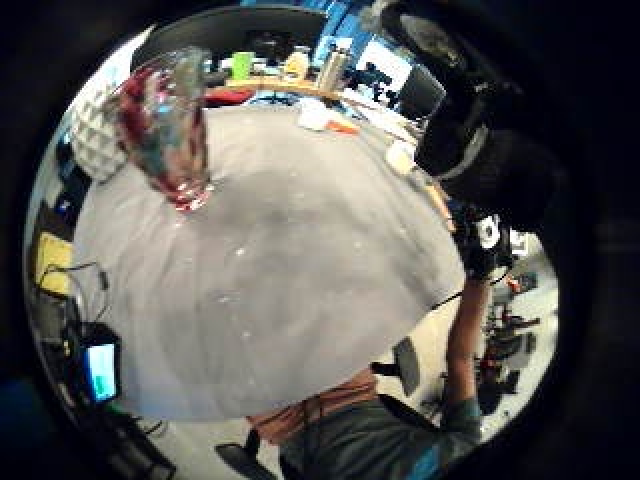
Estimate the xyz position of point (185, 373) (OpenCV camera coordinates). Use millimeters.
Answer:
(-108, 156, 134)

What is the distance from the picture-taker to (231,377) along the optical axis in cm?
13.6

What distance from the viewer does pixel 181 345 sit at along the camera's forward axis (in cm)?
14.9

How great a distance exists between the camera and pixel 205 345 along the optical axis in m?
0.15

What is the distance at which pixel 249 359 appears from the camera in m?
0.14

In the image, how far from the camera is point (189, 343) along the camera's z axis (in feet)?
0.49

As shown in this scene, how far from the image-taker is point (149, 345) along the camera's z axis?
5.68 inches

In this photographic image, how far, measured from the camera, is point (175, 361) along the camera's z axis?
0.458ft

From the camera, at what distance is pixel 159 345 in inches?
5.75

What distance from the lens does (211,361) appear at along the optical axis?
143mm
